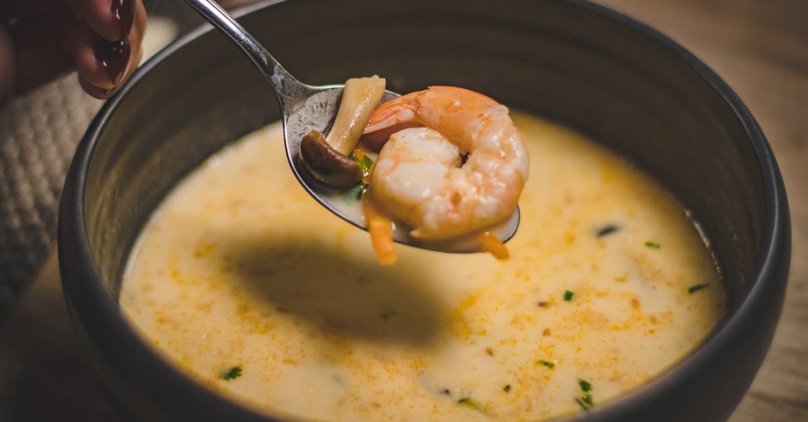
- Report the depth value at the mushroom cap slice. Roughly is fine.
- 11 inches.
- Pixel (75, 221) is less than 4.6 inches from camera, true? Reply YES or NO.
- NO.
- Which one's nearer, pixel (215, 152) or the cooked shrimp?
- The cooked shrimp.
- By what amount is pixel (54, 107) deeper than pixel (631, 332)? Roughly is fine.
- 3 inches.
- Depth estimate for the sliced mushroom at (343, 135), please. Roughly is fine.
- 12 inches.
